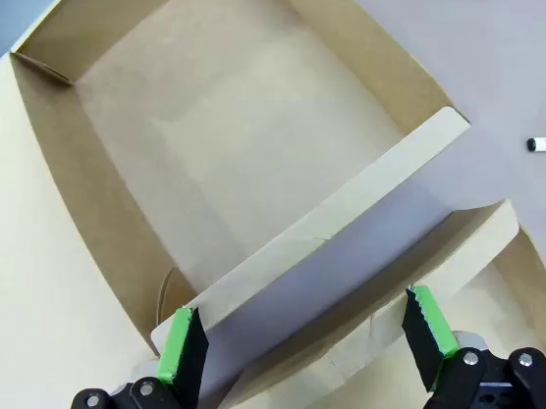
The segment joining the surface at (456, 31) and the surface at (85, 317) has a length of 316 mm.
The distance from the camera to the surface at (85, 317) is 156 mm.
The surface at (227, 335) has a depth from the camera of 237 mm.
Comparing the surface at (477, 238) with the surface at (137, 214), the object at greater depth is the surface at (137, 214).
